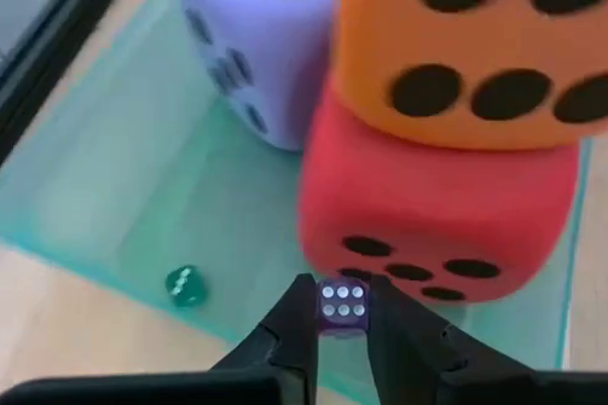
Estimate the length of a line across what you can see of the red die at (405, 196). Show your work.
Real span ≈ 7.6 cm
Opposite edges: (302, 167), (557, 239)
Apparent span = √((557 − 302)² + (239 − 167)²) = 265 px
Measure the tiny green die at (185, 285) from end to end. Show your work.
Real span ≈ 2.0 cm
Opposite edges: (177, 268), (196, 306)
Apparent span = √((196 − 177)² + (306 − 268)²) = 42 px
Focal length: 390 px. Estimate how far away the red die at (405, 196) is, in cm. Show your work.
Distance from the camera = focal length × real span / apparent span = 390 × 7.6 / 265 = 11.2 cm
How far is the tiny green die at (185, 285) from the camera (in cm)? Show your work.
Distance from the camera = focal length × real span / apparent span = 390 × 2.0 / 42 = 18.6 cm
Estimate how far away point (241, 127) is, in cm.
22.0
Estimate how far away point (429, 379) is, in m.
0.061
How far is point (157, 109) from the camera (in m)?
0.229
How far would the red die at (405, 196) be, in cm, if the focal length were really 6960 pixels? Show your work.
Distance from the camera = focal length × real span / apparent span = 6960 × 7.6 / 265 = 199.6 cm
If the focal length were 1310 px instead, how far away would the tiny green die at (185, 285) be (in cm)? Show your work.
Distance from the camera = focal length × real span / apparent span = 1310 × 2.0 / 42 = 62.4 cm
